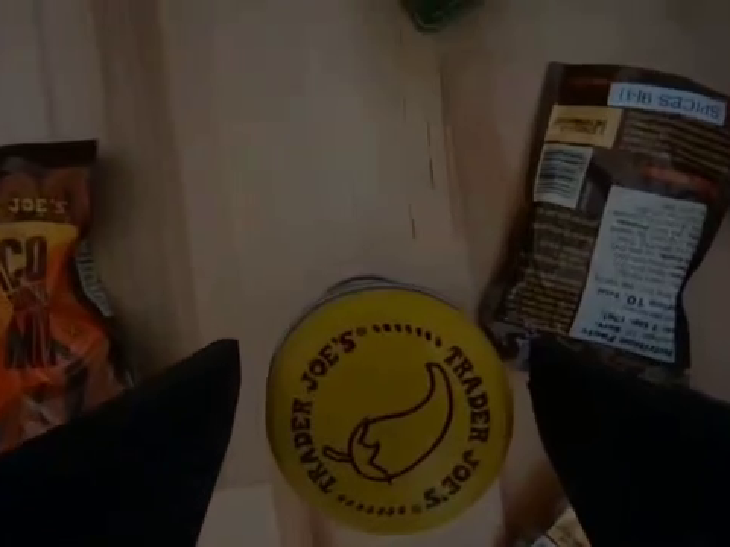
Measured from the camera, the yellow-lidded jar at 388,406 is 9 cm away.
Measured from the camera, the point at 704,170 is 19 cm away.
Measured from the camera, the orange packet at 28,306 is 18 cm away.
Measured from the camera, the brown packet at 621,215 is 19 cm away.
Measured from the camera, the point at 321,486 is 9 cm away.
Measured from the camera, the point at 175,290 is 20 cm away.
